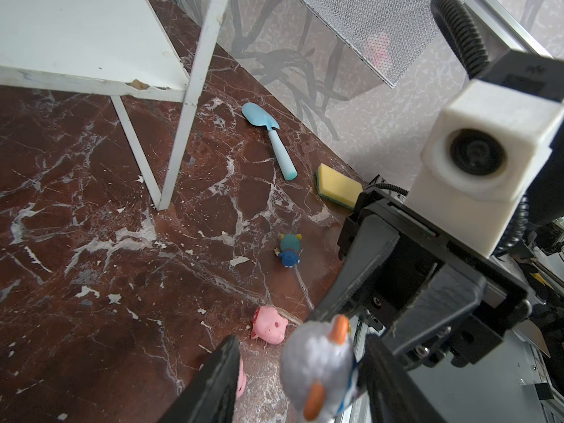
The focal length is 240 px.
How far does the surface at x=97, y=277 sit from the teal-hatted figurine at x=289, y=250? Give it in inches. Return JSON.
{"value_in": 8.5}
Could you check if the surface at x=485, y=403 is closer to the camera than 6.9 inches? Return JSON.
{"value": false}
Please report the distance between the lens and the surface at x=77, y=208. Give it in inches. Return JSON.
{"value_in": 10.9}
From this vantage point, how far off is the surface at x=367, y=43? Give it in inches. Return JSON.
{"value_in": 17.5}
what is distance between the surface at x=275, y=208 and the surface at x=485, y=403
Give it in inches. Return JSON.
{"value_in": 19.1}
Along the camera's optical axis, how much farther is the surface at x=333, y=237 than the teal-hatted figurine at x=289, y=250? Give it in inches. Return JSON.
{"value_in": 3.6}
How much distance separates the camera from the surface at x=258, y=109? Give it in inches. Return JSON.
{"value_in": 20.7}
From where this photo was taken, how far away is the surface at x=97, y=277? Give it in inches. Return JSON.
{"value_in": 10.0}
